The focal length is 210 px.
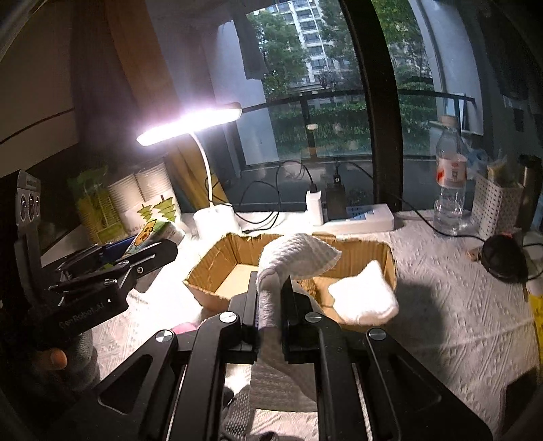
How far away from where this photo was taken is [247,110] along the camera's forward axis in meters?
0.522

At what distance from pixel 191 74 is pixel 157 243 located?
1.888ft

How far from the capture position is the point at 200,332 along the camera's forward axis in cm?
6.9

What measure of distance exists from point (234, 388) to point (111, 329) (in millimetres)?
261

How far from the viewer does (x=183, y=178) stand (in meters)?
0.529

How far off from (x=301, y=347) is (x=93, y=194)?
51.8 centimetres

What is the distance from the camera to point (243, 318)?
85mm

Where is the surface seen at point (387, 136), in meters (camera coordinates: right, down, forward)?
(0.268, -0.193, 0.388)

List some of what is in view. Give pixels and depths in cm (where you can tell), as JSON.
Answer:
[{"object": "white towel", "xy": [299, 254], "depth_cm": 11.7}, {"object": "white cloth", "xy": [363, 295], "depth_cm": 18.9}, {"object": "cardboard box", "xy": [204, 288]}]

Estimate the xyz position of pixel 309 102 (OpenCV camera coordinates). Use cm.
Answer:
(10.5, -30.5, 46.8)

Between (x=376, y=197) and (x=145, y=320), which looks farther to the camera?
(x=376, y=197)

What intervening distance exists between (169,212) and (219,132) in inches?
11.08

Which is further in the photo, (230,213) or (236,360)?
(230,213)

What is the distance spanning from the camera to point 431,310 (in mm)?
192

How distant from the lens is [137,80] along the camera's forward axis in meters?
0.364

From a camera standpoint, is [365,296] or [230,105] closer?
[365,296]

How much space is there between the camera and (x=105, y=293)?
0.277 ft

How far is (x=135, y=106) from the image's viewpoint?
1.363ft
